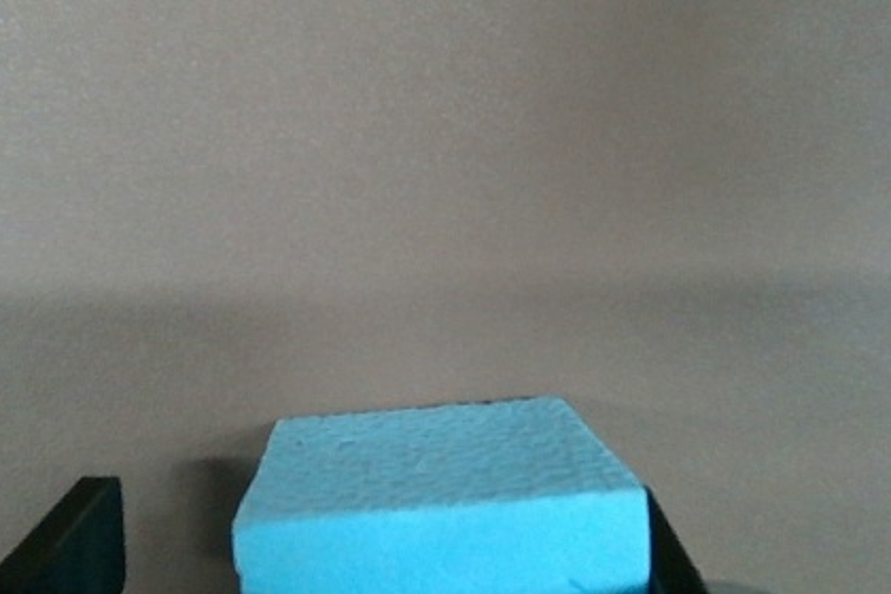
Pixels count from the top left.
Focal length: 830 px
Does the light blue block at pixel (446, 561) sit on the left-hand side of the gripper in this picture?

nope

